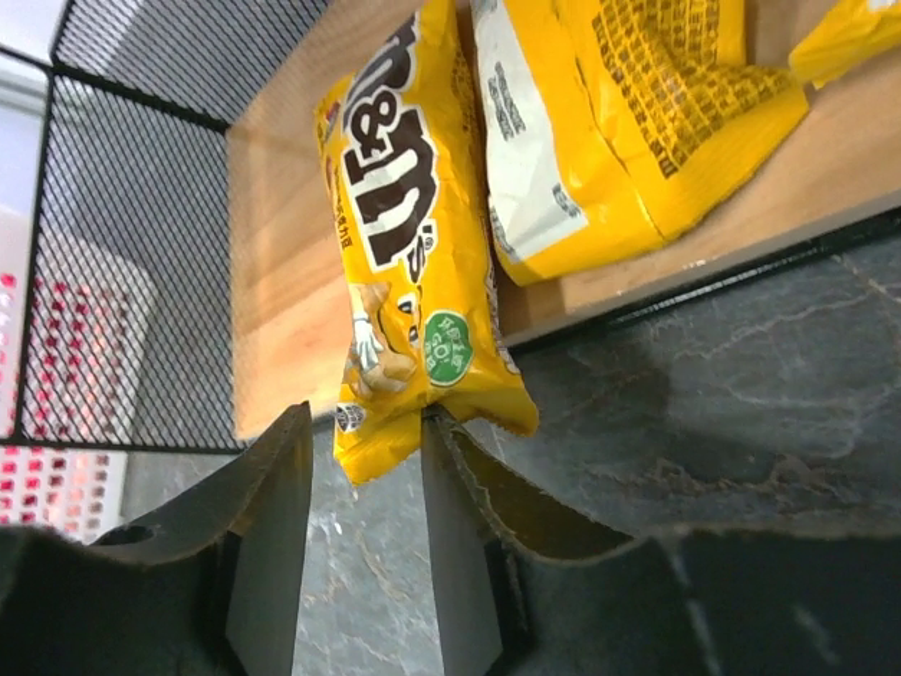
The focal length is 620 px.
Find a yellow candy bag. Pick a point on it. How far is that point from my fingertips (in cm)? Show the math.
Where the fingertips would meet: pixel (365, 417), depth ≈ 15.0 cm
Yellow candy bag: pixel (640, 121), depth ≈ 10.7 cm
Forward = object depth − fingertip depth = 10.7 − 15.0 = -4.3 cm
Right of the fingertips ≈ 4.8 cm
Down from the fingertips ≈ -5.6 cm
Straight-line distance = √(forward² + right² + down²) = √((-4.3)² + 4.8² + (-5.6)²) = 8.5 cm
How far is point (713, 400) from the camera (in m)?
0.125
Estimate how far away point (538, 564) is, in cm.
5.0
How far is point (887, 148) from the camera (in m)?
0.095
